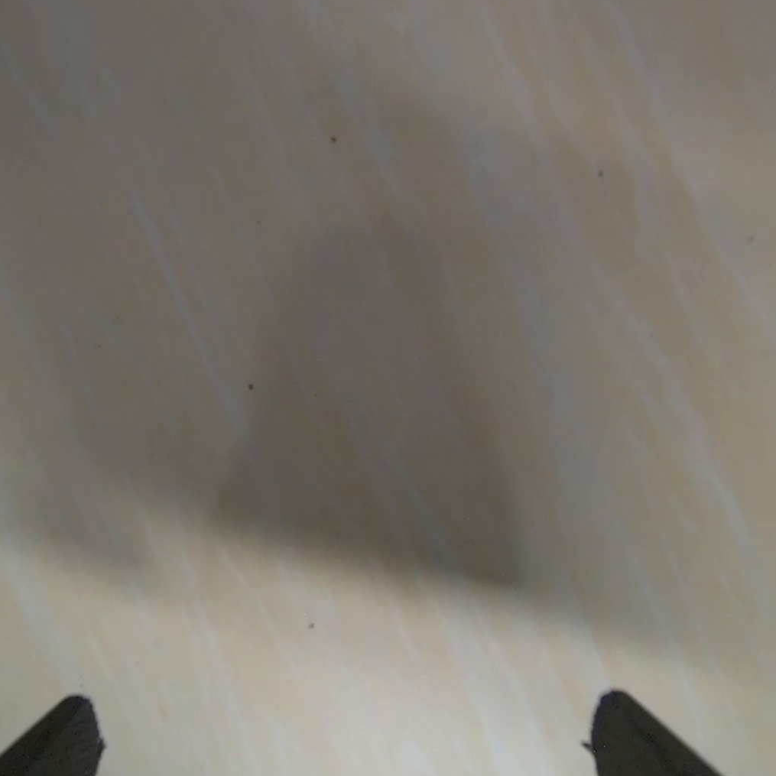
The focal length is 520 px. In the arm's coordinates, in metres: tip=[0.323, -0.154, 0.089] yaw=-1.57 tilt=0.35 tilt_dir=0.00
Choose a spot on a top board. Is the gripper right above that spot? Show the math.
Top board: pixel (402, 208)
Where the gripper would land: (340, 635)
Gap right in the picture ≈ 0.014 m
Gap up in the picture ≈ 0.094 m
Picture right, in the arm's axes = (cos(yaw), sin(yaw)) = (cos(-1.57), sin(-1.57)) = (0.001, -1.000)
Picture up, in the arm's axes = (-sin(yaw), cos(yaw)) = (1.000, 0.001)
Move = gap right · picture right + gap up · picture up = 0.014 · (0.001, -1.000) + 0.094 · (1.000, 0.001) = (0.094, -0.014) m
Target = tip + move = (0.323, -0.154) + (0.094, -0.014) = (0.417, -0.168) m
Length of the move = √(0.094² + (-0.014)²) = 0.095 m
Lined up (within 0.02 m)? 0.095 ≥ 0.02, so no
